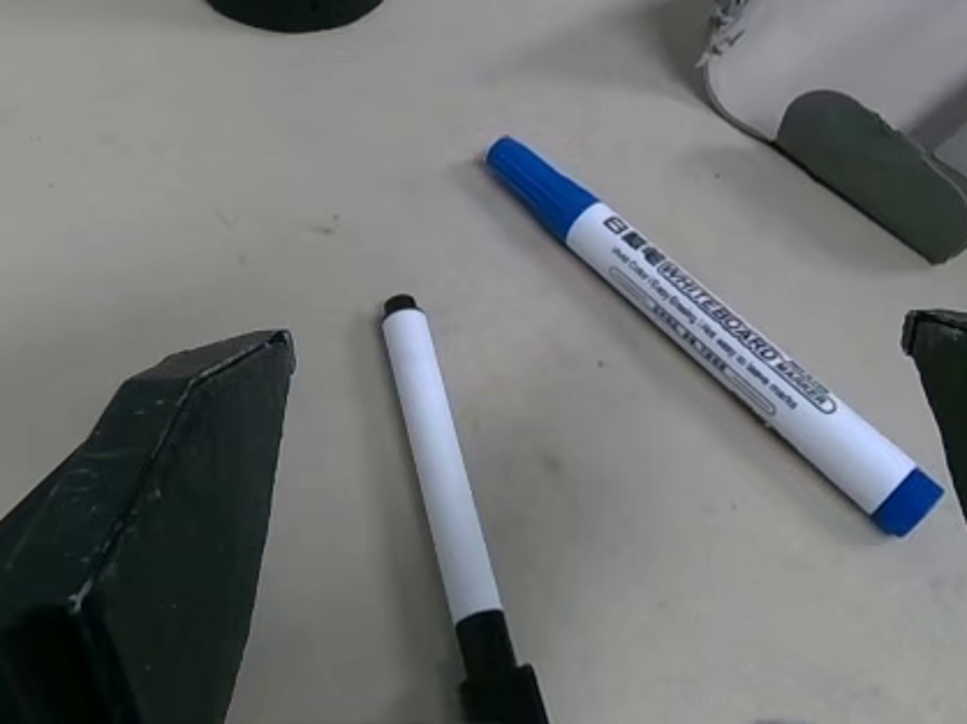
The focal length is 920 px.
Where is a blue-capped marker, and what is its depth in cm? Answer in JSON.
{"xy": [706, 338], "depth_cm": 17.3}
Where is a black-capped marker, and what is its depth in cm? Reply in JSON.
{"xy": [443, 482], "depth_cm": 14.8}
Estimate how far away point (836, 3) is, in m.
0.25
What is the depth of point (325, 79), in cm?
21.6
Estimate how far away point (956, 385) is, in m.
0.10
